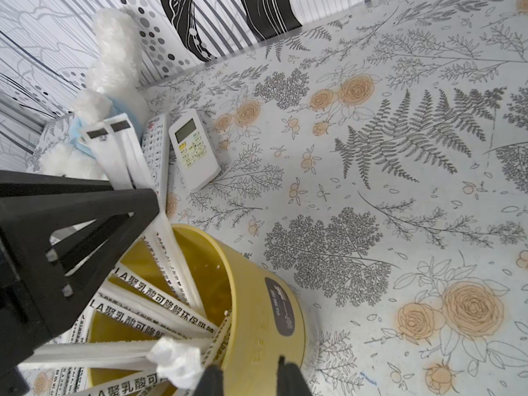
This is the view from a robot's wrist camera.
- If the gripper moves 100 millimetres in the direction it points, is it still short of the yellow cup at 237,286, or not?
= No
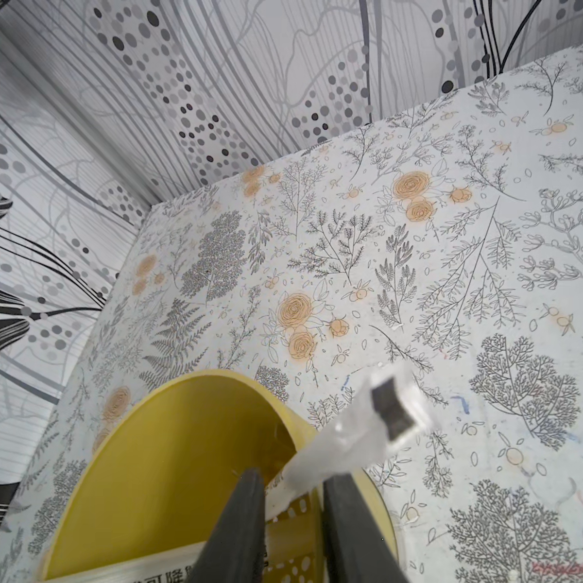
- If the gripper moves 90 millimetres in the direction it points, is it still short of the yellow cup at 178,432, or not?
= No
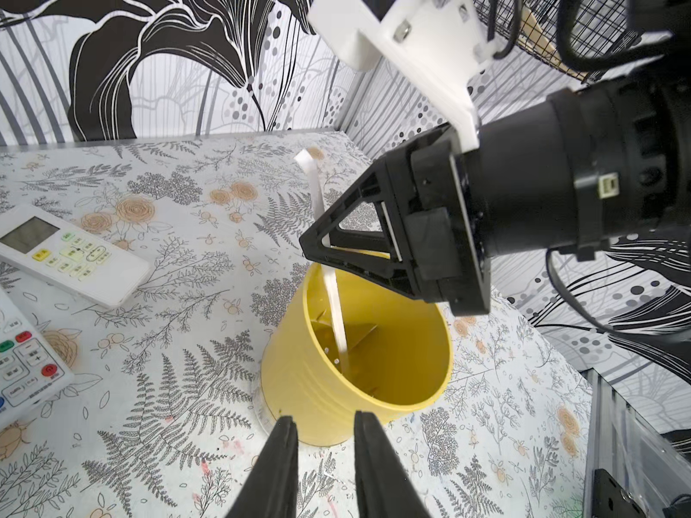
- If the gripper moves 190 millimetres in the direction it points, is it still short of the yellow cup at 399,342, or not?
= No
